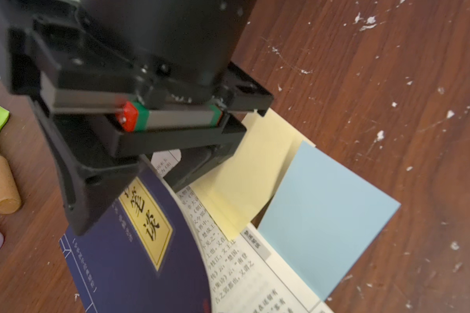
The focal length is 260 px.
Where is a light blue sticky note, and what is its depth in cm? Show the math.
Pixel: (328, 214)
Edge pixels: (289, 264), (352, 172)
Size in pixels = √((352 - 289)² + (264 - 172)²) = 112 px
True size ≈ 6.5 cm
Depth = focal length · true size / size in pixels = 260 · 6.5 / 112 = 15.1 cm
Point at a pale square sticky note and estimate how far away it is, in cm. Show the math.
Pixel: (236, 187)
Edge pixels: (210, 215), (287, 122)
Size in pixels = √((287 - 210)² + (215 - 122)²) = 121 px
True size ≈ 8.4 cm
Depth = focal length · true size / size in pixels = 260 · 8.4 / 121 = 18.0 cm
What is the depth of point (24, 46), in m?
0.081
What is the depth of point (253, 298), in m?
0.161
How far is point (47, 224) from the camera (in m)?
0.251
